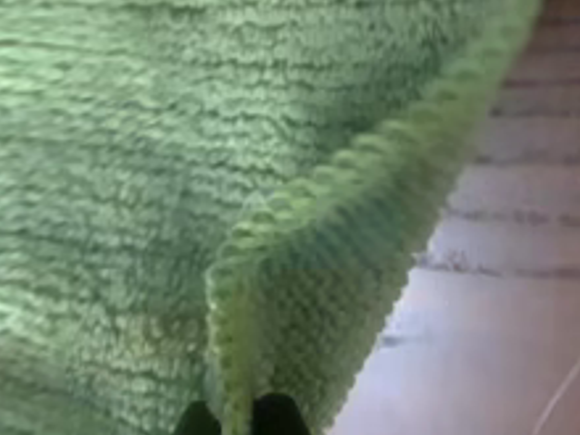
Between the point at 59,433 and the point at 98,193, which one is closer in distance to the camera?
the point at 98,193

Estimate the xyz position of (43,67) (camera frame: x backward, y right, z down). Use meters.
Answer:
(-0.133, -0.039, -0.024)

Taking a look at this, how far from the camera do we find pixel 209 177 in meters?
0.13

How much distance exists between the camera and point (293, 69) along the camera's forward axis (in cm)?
12.3

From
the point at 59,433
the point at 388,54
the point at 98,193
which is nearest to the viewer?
the point at 388,54

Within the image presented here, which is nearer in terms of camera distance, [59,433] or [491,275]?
[491,275]

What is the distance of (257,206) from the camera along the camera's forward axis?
0.13 metres

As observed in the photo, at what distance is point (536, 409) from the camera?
0.15m

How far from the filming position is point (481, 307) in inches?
5.71

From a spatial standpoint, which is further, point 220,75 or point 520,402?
point 520,402

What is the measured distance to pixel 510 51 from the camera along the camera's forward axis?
0.392 feet

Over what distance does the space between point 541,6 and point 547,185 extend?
2.8 centimetres

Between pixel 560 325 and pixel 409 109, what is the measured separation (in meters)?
0.05

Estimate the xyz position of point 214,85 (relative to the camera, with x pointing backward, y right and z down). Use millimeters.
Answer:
(-127, -11, -20)

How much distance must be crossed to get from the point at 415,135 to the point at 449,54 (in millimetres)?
13

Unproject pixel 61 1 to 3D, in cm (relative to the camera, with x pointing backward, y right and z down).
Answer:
(-12.7, -3.5, -3.3)

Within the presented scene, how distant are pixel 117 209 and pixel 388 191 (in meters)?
0.04

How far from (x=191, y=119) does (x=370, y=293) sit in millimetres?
39

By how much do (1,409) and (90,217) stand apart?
1.92 inches

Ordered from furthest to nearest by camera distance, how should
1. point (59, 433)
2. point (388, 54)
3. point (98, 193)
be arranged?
point (59, 433) → point (98, 193) → point (388, 54)

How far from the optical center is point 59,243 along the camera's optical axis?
14.6 cm

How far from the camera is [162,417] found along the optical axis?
15.5cm

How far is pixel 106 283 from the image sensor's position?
0.15 meters
